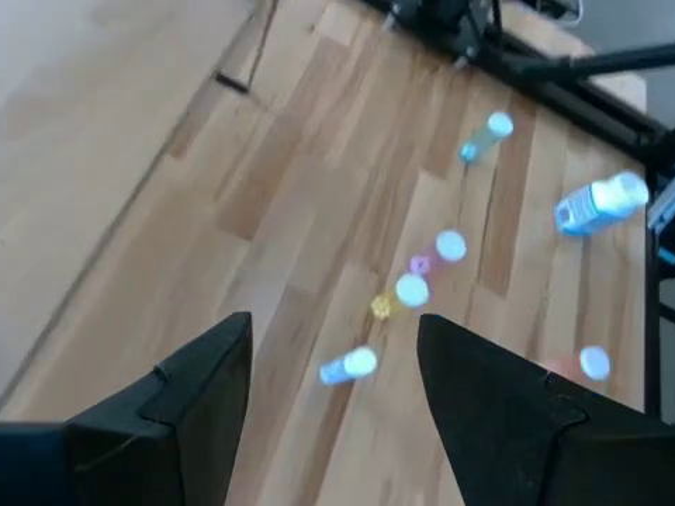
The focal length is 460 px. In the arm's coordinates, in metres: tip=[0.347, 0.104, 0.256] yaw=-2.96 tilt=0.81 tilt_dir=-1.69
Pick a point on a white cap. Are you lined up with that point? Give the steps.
White cap: pixel (595, 359)
Where the gripper would land if lowered straight down: (214, 418)
Gap right in the image: about 0.323 m
Gap up in the image: about 0.050 m
Image right, in the arm's axes = (cos(yaw), sin(yaw)) = (cos(-2.96), sin(-2.96)) = (-0.984, -0.181)
Image up, in the arm's axes = (-sin(yaw), cos(yaw)) = (0.181, -0.984)
Move = gap right * image right + gap up * image up = 0.323 * (-0.984, -0.181) + 0.050 * (0.181, -0.984) = (-0.309, -0.108) m
Target = tip + move = (0.347, 0.104) + (-0.309, -0.108) = (0.038, -0.004) m
Length of the move = sqrt((-0.309)^2 + (-0.108)^2) = 0.327 m
Lined up (within 0.02 m)? 0.327 >= 0.02, so no
